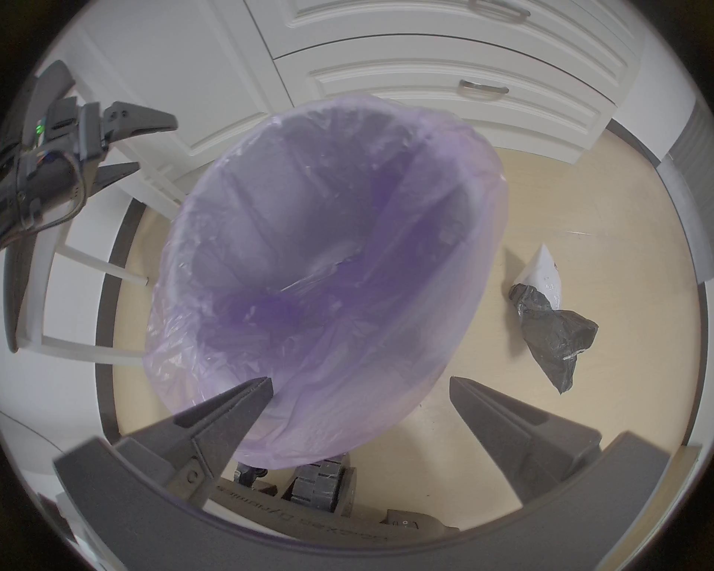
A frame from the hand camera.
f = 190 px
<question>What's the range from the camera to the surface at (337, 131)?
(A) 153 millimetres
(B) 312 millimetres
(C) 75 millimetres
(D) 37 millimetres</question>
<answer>A</answer>
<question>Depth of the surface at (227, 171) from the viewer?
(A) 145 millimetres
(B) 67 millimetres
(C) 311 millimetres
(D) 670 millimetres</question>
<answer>A</answer>
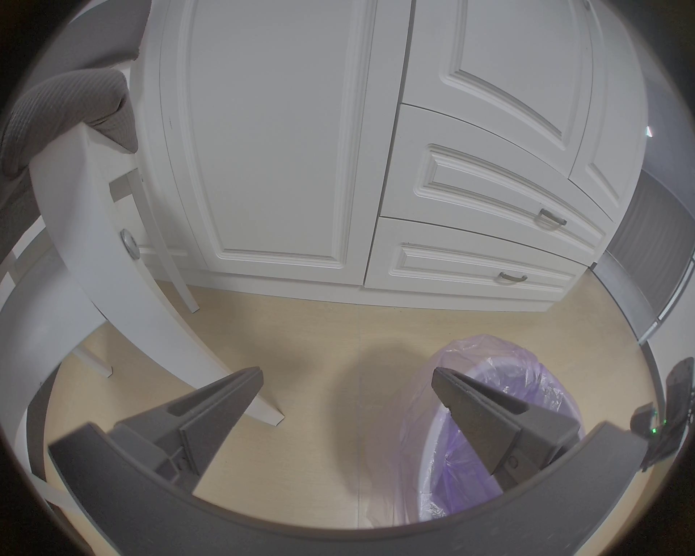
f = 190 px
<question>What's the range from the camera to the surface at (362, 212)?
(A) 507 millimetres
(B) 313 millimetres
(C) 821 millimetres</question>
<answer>B</answer>
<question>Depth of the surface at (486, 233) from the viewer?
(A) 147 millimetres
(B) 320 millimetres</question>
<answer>B</answer>
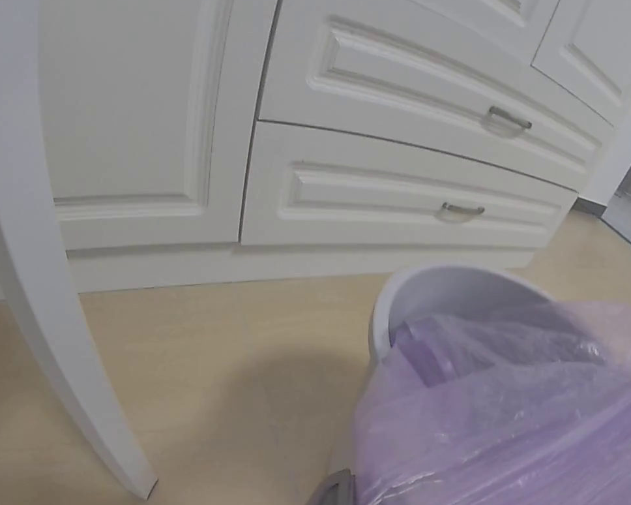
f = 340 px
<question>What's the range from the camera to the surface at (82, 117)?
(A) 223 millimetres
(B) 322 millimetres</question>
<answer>B</answer>
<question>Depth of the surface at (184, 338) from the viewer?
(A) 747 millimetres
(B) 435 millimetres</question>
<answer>B</answer>
